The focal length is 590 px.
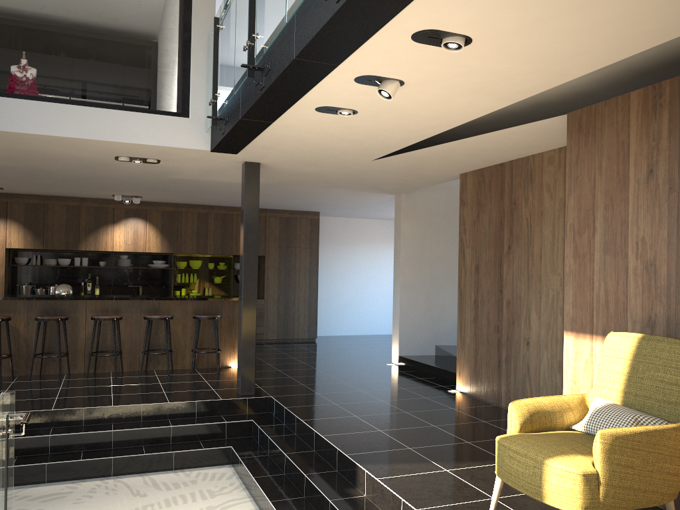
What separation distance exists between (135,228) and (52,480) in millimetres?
6277

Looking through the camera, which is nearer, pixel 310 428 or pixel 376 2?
pixel 376 2

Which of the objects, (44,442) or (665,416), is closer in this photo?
(665,416)

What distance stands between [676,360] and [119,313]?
6.91 metres

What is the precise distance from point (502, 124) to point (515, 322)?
2.09 metres

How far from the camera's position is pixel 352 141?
18.6 feet

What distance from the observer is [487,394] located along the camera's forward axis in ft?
22.0

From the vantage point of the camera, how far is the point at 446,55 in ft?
11.1

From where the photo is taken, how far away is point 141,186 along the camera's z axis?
9024mm

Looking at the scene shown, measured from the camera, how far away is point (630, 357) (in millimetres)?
3571

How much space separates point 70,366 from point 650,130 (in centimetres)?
733

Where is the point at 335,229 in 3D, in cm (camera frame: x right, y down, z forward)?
(-10, -76, 1338)

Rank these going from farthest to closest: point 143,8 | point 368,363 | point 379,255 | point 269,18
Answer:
point 143,8 → point 379,255 → point 368,363 → point 269,18

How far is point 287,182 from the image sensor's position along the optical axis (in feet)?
27.3

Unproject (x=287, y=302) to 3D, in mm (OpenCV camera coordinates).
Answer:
(-1065, 806, 12035)

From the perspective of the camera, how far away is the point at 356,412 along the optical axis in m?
6.07

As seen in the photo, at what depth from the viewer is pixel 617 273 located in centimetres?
403

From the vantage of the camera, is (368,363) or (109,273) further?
(109,273)

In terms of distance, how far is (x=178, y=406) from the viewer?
6.35 meters

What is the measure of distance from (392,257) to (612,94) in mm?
9017

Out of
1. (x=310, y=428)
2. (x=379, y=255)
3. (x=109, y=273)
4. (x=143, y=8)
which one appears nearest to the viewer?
(x=310, y=428)

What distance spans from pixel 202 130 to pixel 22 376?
4.17 meters

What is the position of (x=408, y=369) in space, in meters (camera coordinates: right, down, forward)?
(1.03, 1.60, 8.84)
